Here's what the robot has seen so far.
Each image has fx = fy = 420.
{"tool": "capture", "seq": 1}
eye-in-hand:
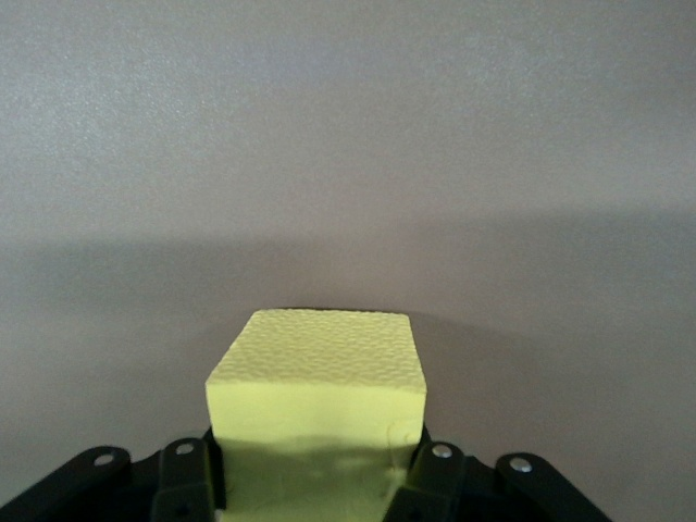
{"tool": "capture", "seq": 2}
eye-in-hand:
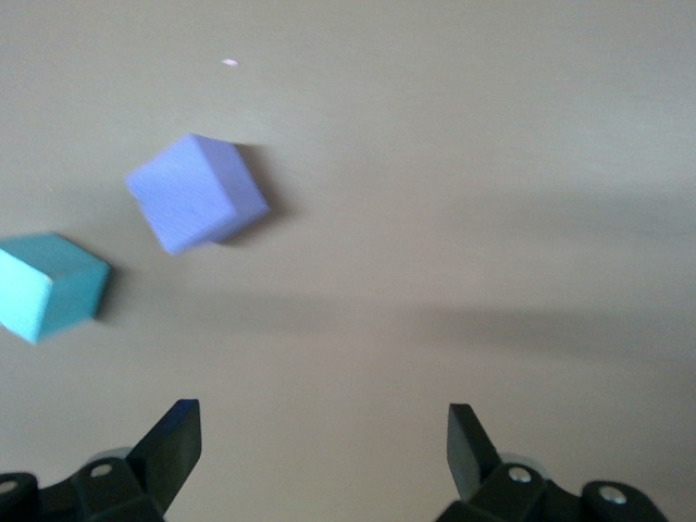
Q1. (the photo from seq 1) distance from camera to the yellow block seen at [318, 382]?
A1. ~4.6in

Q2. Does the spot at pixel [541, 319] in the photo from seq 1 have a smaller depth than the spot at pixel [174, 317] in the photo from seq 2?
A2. yes

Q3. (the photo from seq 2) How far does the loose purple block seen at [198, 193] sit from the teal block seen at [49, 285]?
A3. ~5.8in

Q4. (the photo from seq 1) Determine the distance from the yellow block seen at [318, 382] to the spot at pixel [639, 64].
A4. ~6.1in

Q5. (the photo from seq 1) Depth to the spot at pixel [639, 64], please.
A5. ~5.8in

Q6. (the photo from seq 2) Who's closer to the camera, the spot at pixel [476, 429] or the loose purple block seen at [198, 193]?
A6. the spot at pixel [476, 429]

